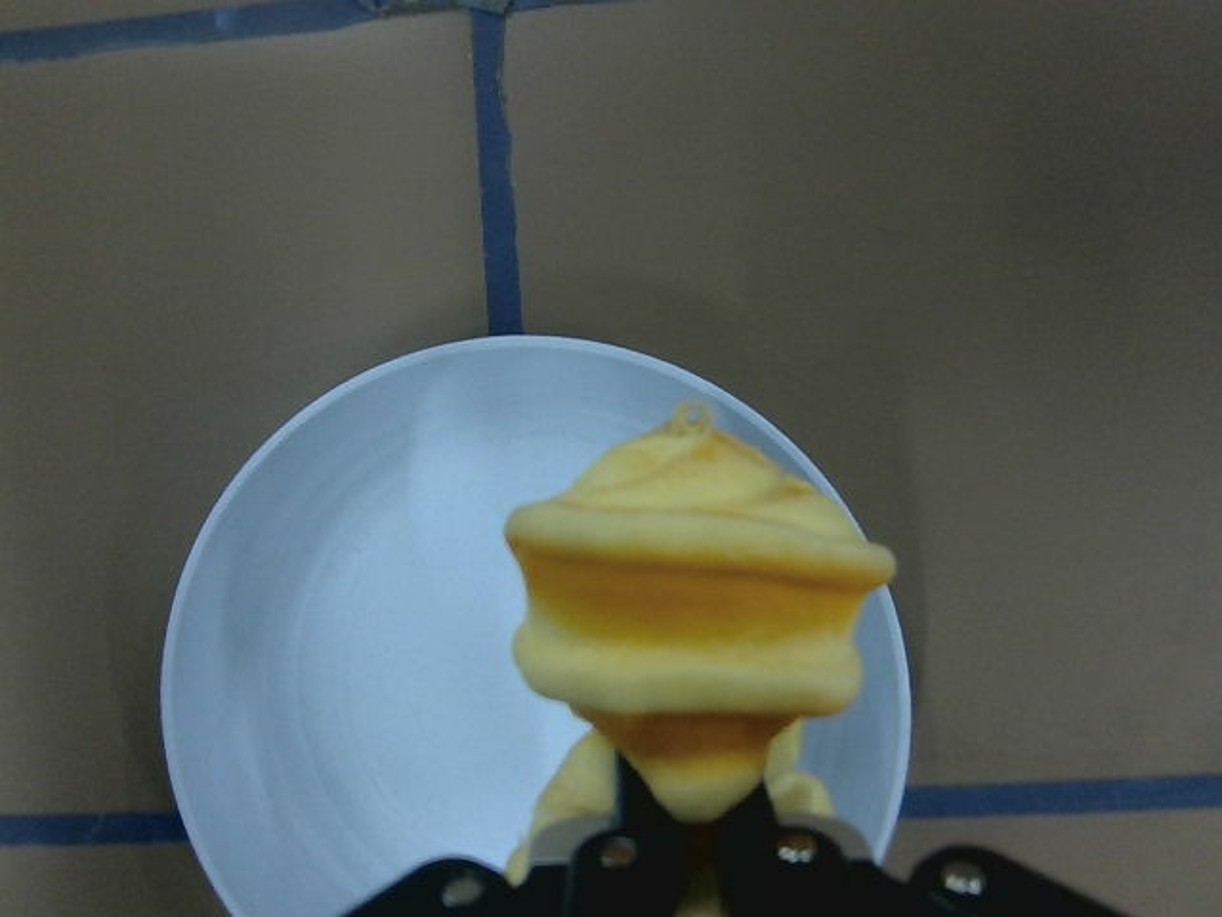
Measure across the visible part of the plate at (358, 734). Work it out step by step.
Physical span: about 18.6 cm
Edges: (197, 854), (657, 359)
Span in the image = sqrt((657 - 197)^2 + (854 - 359)^2) = 676 px
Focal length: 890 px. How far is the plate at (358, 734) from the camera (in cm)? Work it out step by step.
Depth = focal length * physical span / span in the image = 890 * 18.6 / 676 = 24.5 cm
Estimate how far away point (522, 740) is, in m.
0.266
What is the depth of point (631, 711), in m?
0.120
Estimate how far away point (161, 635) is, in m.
0.273
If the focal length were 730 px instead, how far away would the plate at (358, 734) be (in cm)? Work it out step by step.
Depth = focal length * physical span / span in the image = 730 * 18.6 / 676 = 20.1 cm
